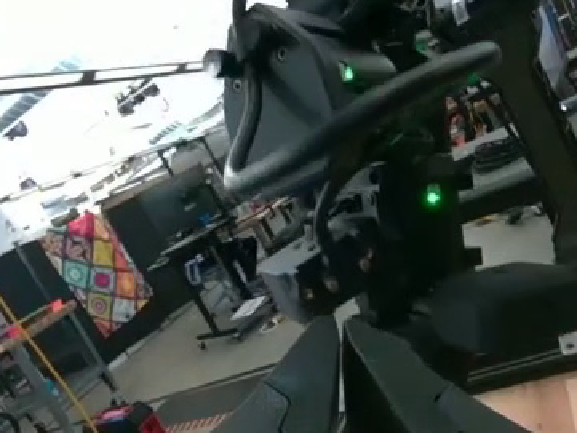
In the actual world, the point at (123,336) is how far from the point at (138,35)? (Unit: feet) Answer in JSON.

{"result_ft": 9.2}

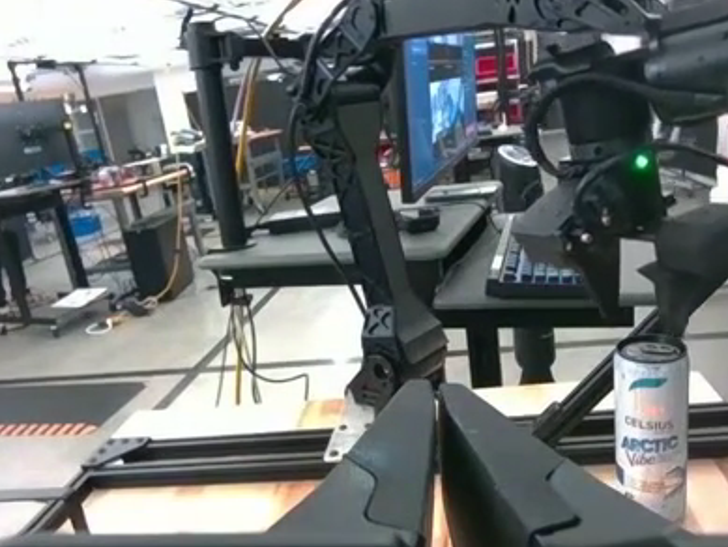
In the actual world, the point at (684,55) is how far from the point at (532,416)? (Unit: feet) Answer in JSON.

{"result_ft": 1.4}

